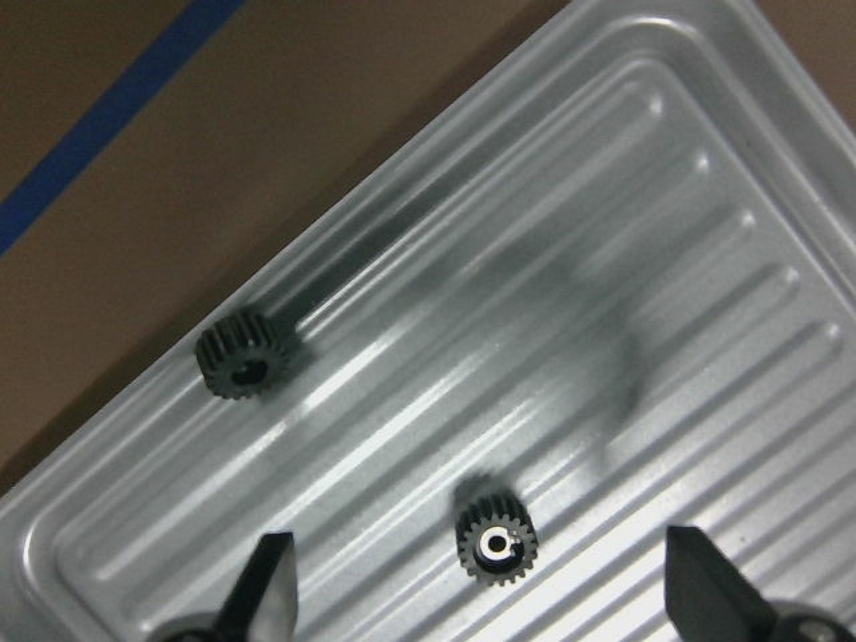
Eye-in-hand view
Operator: Determine the axial distance between the fingertips and the small black toothed bearing gear at (x=498, y=541).
Robot: about 0.010 m
Operator: Is the pointing axis of your fingers within 0.02 m of the small black toothed bearing gear at (x=498, y=541)? Return a boolean.
Robot: true
